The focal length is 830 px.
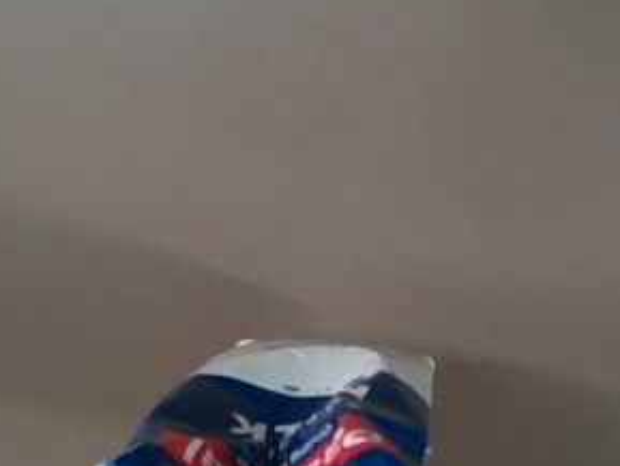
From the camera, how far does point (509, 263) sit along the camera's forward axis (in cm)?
38.3

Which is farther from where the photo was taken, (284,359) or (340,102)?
(340,102)

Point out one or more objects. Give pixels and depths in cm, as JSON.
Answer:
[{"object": "milk", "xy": [284, 460], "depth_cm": 14.1}]

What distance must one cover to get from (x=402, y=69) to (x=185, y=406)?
258 mm

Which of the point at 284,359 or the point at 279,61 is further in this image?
the point at 279,61

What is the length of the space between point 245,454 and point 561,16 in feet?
0.939

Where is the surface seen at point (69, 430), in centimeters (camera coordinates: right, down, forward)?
(-12.4, 10.2, 42.6)

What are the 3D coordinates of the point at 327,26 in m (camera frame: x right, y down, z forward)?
(0.008, -0.092, 0.380)

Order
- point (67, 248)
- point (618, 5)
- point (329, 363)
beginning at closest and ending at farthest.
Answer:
1. point (329, 363)
2. point (618, 5)
3. point (67, 248)

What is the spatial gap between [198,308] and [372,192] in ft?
0.335

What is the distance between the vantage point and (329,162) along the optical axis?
388mm

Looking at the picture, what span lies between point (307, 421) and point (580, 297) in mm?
265

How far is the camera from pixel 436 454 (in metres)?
0.400

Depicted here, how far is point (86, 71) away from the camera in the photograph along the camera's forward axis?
1.305ft

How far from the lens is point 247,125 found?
1.282 ft

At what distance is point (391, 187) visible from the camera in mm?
386

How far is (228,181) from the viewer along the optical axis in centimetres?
39.6

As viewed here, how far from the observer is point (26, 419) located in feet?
1.404
